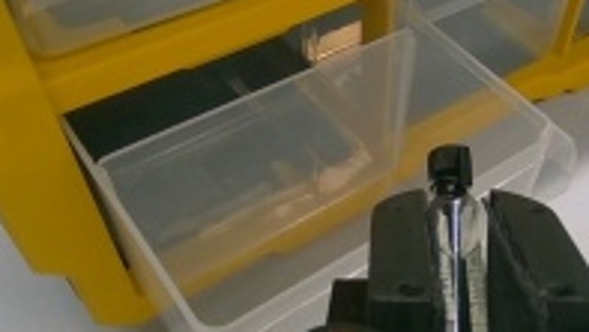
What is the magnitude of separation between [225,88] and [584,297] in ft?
0.535

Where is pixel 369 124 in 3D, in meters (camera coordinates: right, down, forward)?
(0.029, -0.016, 0.247)

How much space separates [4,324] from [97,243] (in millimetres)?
82

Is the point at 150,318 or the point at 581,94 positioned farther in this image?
the point at 581,94

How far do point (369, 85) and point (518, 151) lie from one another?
6.1 cm

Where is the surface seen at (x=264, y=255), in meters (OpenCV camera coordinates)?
(-0.012, 0.038, 0.273)

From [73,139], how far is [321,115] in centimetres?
8.3

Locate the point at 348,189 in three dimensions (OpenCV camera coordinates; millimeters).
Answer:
(23, 10, 270)

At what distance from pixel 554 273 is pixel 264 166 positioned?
16.2cm

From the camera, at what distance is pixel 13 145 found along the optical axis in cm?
17.9

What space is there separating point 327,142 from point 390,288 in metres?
0.166

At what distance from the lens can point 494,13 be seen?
0.284 metres

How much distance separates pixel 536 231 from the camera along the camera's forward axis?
0.288 ft

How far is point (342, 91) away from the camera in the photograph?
0.746ft

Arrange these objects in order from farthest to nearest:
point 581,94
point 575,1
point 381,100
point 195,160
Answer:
point 581,94 → point 575,1 → point 381,100 → point 195,160

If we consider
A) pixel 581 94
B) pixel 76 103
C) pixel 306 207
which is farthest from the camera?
pixel 581 94

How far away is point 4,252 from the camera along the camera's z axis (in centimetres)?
29.3

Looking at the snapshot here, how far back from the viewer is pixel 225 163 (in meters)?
0.222

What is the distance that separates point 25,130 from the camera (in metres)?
0.179

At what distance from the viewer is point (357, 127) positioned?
9.65 inches

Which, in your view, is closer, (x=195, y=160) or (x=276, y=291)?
(x=195, y=160)

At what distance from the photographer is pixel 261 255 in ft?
0.892

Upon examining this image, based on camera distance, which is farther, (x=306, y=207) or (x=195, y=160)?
(x=306, y=207)
